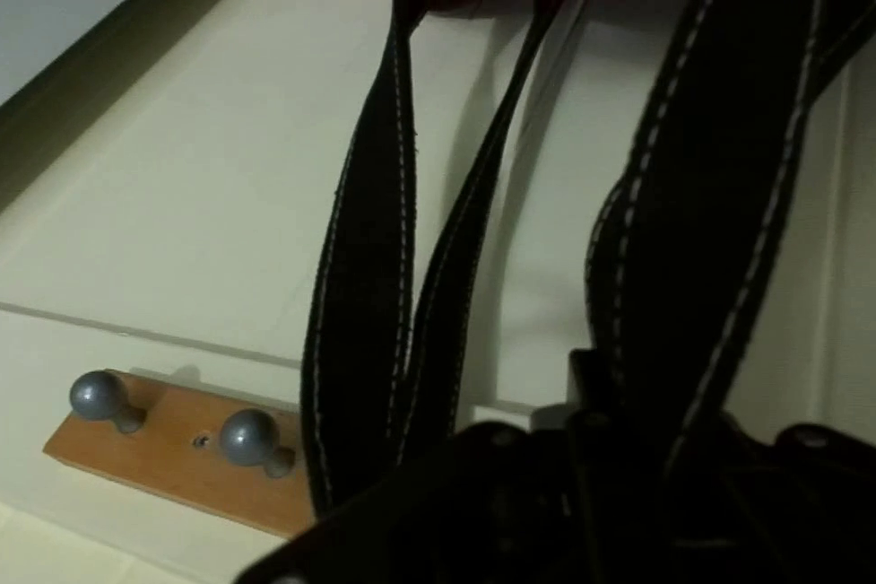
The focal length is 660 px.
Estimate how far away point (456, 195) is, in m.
0.34
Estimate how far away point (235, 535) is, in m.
0.24
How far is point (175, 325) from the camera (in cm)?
35.9
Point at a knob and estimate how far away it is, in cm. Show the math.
Pixel: (98, 396)
Edges: (72, 386), (145, 413)
Size in the image = √((145 − 72)² + (413 − 386)²) = 78 px
True size ≈ 3.0 cm
Distance = focal length × true size ÷ size in the image = 660 × 3.0 ÷ 78 = 25.4 cm
